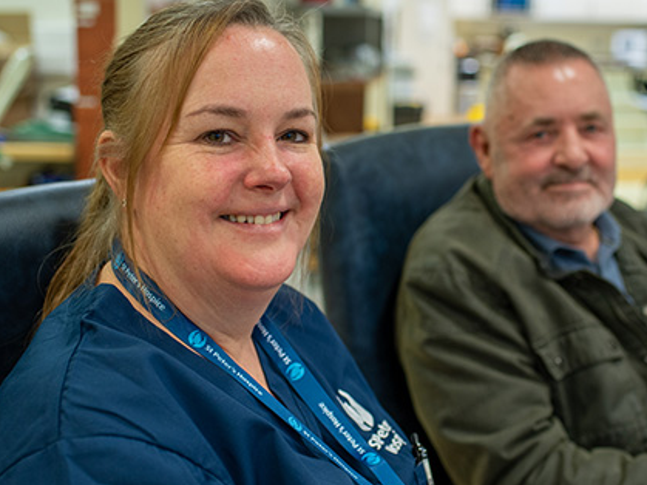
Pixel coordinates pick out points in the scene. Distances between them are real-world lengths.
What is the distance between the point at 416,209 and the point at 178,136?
826 millimetres

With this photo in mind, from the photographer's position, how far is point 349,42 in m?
5.15

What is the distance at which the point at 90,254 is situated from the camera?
95 cm

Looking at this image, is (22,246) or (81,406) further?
(22,246)

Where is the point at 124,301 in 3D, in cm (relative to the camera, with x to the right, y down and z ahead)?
(-19, 6, 84)

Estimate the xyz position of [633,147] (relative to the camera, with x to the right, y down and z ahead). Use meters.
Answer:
(3.53, -1.08, 9.94)

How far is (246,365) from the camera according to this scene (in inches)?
37.9

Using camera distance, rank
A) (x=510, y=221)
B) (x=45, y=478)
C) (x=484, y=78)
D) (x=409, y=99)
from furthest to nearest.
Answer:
(x=484, y=78)
(x=409, y=99)
(x=510, y=221)
(x=45, y=478)

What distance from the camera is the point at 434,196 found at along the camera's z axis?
1667 millimetres

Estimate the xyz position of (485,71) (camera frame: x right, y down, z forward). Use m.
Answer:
(1.88, -1.98, 10.21)

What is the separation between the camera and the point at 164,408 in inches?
29.2

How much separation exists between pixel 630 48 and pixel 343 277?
32.7 feet

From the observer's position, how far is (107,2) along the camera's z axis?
315 cm

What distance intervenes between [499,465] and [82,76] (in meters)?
2.48

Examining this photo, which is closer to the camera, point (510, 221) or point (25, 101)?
point (510, 221)

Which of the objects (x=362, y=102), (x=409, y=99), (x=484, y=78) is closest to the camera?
(x=362, y=102)

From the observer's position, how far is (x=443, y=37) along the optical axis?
1025 cm

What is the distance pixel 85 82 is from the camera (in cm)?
324

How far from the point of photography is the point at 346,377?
1140 mm

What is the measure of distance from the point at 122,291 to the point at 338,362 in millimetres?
373

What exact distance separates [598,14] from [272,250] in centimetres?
1113

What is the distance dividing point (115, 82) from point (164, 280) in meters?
0.21
